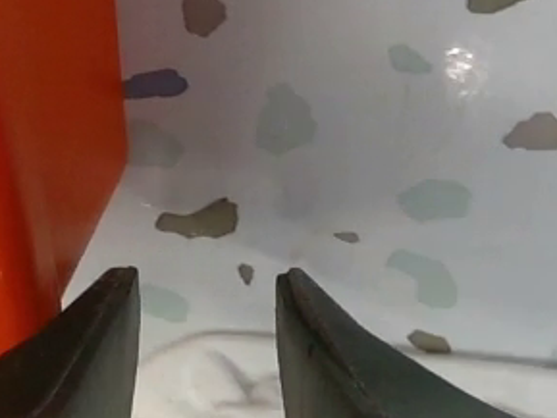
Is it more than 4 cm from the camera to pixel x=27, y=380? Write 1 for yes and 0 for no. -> 1
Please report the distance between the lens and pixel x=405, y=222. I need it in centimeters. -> approx. 16 cm
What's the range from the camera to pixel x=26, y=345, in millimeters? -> approx. 98 mm
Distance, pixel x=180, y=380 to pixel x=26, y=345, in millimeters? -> approx. 100 mm
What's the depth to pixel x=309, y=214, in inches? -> approx. 6 in
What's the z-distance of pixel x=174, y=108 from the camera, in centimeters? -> approx. 15 cm
